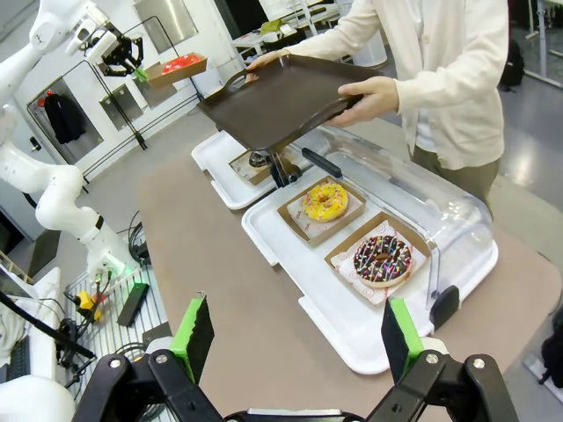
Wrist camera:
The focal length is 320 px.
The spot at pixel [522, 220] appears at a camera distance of 1.35 metres.
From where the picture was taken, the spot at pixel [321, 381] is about 0.43 metres away.
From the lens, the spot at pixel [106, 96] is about 3.44 metres away.
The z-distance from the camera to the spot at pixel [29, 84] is 2.78 metres.
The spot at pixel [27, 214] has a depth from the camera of 3.17 metres.
